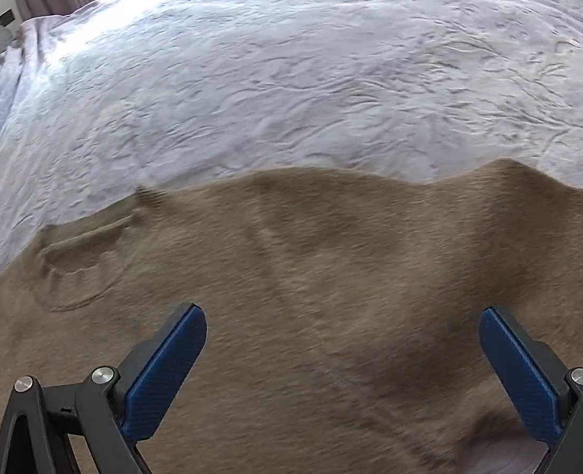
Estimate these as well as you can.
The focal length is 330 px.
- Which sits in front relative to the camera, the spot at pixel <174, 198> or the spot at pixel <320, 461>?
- The spot at pixel <320, 461>
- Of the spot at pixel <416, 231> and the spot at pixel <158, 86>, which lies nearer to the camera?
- The spot at pixel <416, 231>
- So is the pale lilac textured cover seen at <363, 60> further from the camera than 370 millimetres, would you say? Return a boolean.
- False
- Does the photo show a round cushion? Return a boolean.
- False
